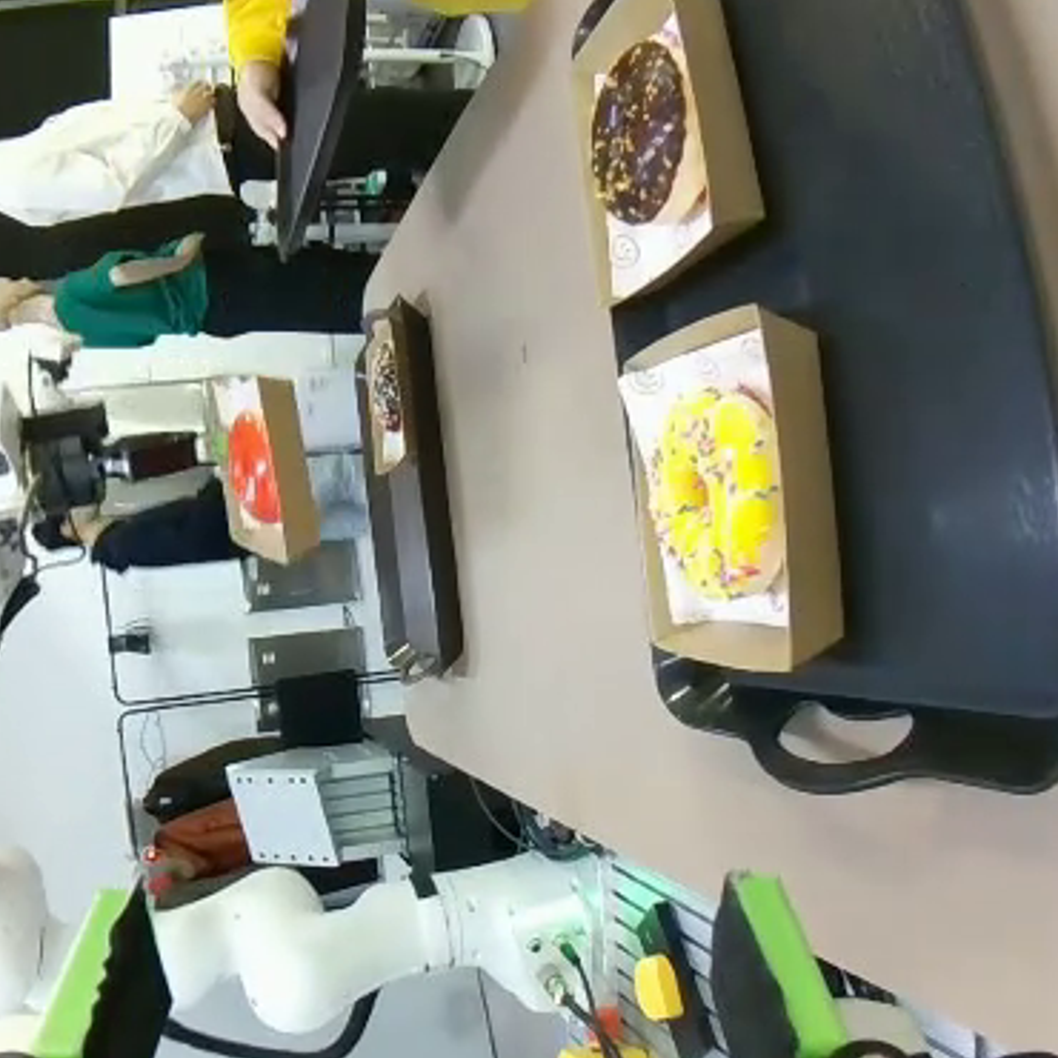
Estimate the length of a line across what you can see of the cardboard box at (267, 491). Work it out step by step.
Physical span ≈ 13.8 cm
Edges: (245, 378), (281, 561)
Apparent span = √((281 - 245)² + (561 - 378)²) = 187 px
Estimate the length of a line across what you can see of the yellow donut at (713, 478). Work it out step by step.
Physical span ≈ 9.1 cm
Edges: (708, 390), (722, 598)
Apparent span = √((722 - 708)² + (598 - 390)²) = 208 px
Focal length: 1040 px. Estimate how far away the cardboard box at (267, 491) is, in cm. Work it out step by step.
Distance from the camera = focal length · physical span / apparent span = 1040 · 13.8 / 187 = 76.7 cm
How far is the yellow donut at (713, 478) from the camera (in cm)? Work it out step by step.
Distance from the camera = focal length · physical span / apparent span = 1040 · 9.1 / 208 = 45.5 cm
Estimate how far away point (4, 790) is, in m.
4.159
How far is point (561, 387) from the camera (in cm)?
68.3
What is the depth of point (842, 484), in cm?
38.8
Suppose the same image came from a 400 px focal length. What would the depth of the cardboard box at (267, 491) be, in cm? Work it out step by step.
Distance from the camera = focal length · physical span / apparent span = 400 · 13.8 / 187 = 29.5 cm
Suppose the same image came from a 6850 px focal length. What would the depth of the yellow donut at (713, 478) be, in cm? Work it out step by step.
Distance from the camera = focal length · physical span / apparent span = 6850 · 9.1 / 208 = 299.7 cm
